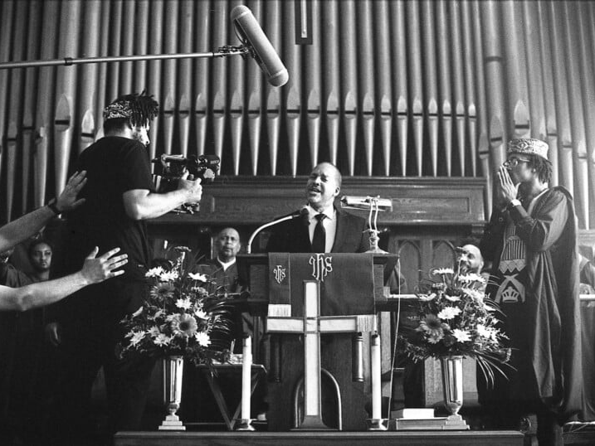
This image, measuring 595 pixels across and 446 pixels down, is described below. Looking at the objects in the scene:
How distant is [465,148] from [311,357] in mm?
4234

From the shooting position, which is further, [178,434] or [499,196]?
[499,196]

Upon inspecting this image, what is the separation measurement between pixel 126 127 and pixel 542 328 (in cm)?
250

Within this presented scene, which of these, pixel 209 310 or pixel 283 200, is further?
pixel 283 200

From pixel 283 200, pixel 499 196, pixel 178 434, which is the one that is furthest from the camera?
pixel 283 200

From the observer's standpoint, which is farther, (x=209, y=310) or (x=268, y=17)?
(x=268, y=17)

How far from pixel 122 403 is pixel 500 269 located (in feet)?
7.81

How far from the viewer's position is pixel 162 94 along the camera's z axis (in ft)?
26.0

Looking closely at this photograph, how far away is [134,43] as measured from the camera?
804cm

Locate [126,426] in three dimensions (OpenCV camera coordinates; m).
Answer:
(-0.76, 0.91, 4.10)

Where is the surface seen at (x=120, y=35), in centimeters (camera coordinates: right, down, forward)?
(-156, -166, 810)

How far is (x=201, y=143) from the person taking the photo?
25.1 feet

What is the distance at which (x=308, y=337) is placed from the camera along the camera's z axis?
4.25m

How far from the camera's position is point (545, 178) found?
5.54m

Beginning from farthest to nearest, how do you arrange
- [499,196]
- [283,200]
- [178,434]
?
[283,200], [499,196], [178,434]

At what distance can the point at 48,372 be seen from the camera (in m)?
6.15

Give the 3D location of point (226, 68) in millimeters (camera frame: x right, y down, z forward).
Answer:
(-625, -1355, 8060)

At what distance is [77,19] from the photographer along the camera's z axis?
808cm

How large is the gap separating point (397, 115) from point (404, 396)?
8.74ft

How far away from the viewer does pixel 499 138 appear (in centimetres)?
772

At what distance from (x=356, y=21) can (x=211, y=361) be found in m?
4.72

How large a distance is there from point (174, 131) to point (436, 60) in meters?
2.37

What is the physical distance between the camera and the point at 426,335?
436 cm
